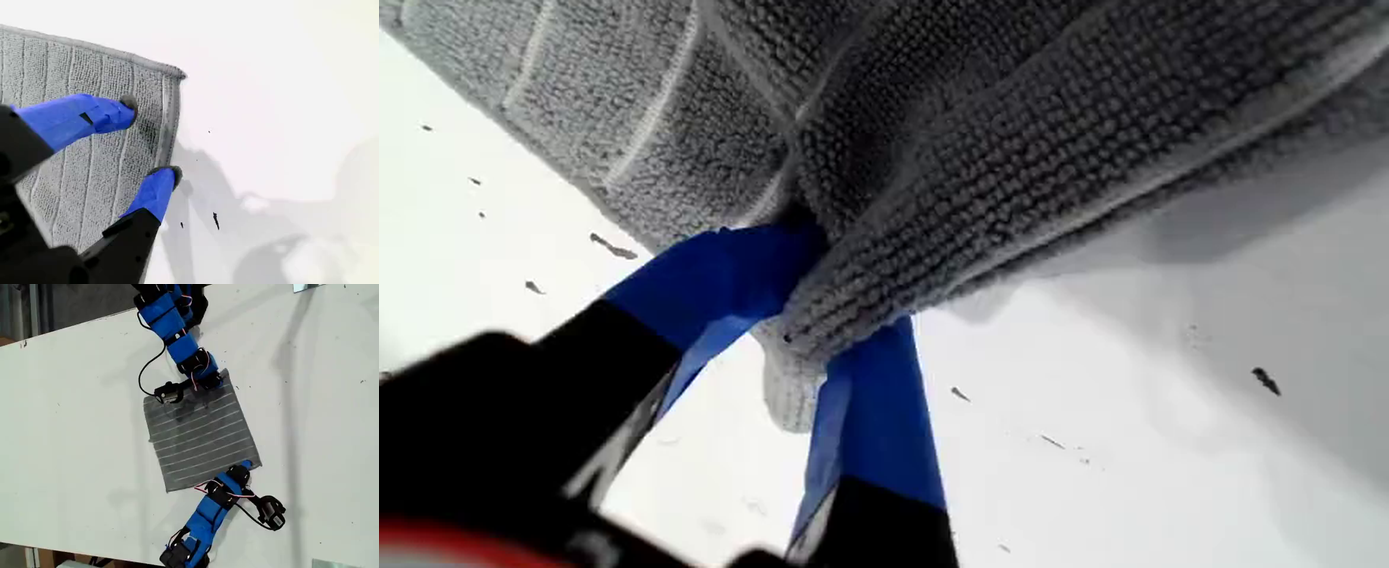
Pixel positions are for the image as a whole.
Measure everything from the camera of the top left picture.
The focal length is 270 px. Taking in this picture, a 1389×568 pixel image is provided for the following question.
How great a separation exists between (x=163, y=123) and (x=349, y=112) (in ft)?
0.319

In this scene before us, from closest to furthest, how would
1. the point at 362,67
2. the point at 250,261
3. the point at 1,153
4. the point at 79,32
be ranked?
the point at 1,153, the point at 362,67, the point at 250,261, the point at 79,32

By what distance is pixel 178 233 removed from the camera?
0.161m

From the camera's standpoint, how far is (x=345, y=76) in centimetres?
12.2

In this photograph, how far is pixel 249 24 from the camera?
0.136 meters

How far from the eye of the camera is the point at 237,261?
14.7 centimetres

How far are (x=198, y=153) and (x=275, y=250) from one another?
6.6cm

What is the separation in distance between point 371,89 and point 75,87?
174 mm

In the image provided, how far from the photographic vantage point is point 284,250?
139 mm

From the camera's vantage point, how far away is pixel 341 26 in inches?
4.75

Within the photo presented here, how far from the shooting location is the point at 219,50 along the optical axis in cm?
14.3

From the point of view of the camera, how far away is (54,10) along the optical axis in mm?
189

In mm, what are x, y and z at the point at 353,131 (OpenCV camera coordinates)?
(74, -5, 122)

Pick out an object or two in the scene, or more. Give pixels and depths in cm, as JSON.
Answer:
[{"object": "flat cloth", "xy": [71, 65], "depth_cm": 18.7}]

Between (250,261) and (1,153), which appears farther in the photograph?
(250,261)

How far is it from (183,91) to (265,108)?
0.157 feet

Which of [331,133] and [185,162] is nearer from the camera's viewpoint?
[331,133]

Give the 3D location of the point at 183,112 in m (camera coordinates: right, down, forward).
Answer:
(-0.005, -0.017, 0.155)
